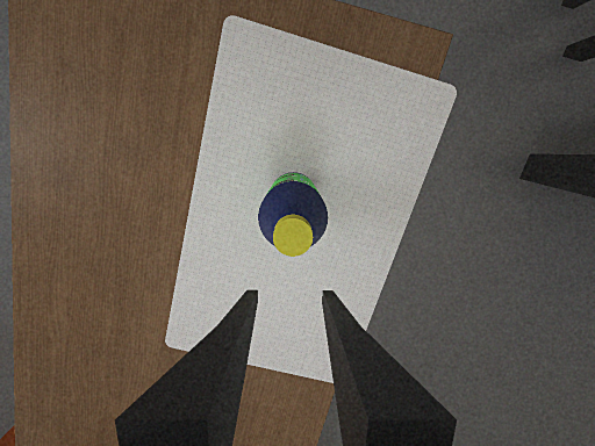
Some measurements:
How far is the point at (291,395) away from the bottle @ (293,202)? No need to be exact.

roughly 16 in

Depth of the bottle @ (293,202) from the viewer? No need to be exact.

It's 9 in away.

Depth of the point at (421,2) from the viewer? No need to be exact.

Close to 46 in.

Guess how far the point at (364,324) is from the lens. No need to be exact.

I'd estimate 18 in.

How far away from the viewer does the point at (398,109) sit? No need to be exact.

About 15 in from the camera.

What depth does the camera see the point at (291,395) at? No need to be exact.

It's roughly 20 in from the lens.

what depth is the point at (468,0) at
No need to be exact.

Estimated at 46 in.

